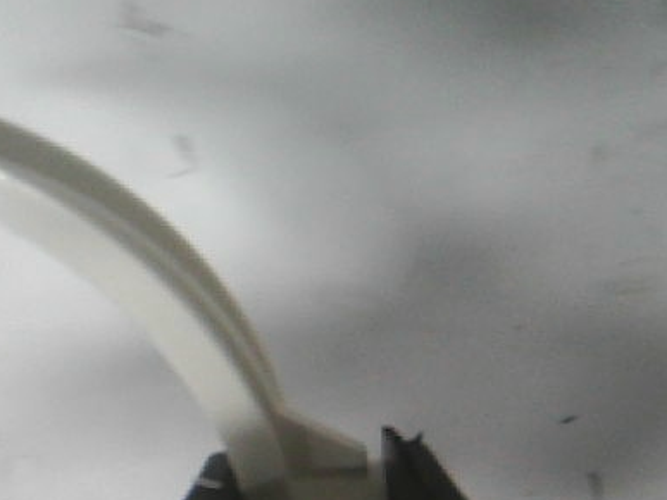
**Question:** Along the viewing direction, how far away is the spot at pixel column 509, row 414?
**Answer:** 7.1 inches

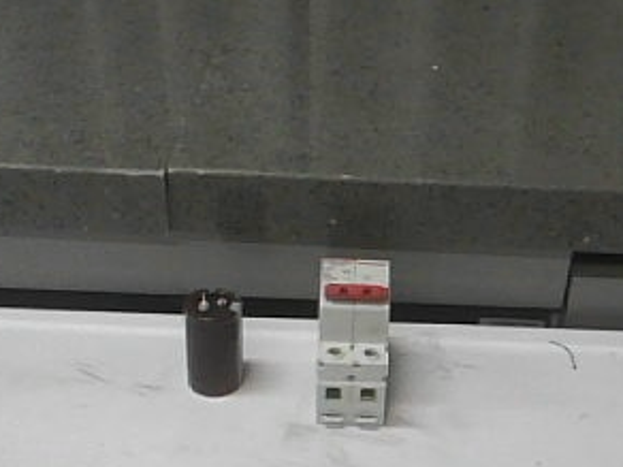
**Question:** Along the viewing direction, how far away is the spot at pixel column 540, row 118?
**Answer:** 24.9 inches

